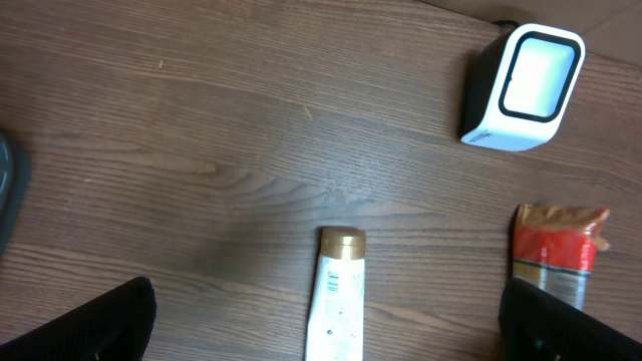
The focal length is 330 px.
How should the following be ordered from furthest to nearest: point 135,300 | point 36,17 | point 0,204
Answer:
point 36,17 → point 0,204 → point 135,300

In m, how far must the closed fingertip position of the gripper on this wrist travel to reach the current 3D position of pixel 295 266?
0.287

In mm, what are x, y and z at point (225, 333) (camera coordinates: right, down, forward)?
(-108, 169, 360)

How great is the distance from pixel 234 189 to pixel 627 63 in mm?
553

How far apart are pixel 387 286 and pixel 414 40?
11.98 inches

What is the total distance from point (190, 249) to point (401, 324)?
0.261 metres

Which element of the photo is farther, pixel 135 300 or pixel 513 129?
pixel 513 129

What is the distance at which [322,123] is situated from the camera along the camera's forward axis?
38.6cm

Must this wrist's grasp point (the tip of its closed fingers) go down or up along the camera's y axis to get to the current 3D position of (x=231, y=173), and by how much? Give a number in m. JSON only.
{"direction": "up", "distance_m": 0.042}

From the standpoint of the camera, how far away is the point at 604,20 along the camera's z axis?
0.375 m

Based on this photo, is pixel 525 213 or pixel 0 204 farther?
pixel 525 213

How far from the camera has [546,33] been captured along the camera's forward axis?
1.075 ft

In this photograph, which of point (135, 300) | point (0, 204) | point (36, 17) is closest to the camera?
point (135, 300)

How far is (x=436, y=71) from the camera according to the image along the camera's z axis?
0.408 m

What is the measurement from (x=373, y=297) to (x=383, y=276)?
0.027m

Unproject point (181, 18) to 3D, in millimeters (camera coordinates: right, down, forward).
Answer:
(-162, -187, 370)

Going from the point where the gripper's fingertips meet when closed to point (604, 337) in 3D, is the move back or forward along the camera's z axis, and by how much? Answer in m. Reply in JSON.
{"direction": "back", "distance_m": 0.037}

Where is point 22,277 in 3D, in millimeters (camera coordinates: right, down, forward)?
(-313, 100, 336)

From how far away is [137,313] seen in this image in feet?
0.291

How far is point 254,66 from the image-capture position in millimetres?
378

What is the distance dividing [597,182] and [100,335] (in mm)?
551

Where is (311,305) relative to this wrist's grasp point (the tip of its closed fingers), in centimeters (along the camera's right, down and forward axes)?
(-1.1, 10.4, 26.7)

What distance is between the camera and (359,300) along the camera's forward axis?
34.6cm

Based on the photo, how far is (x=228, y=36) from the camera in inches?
14.81

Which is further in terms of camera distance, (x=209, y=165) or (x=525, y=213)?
(x=525, y=213)

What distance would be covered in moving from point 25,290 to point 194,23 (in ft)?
1.110

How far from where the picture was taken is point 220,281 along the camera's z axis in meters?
0.362
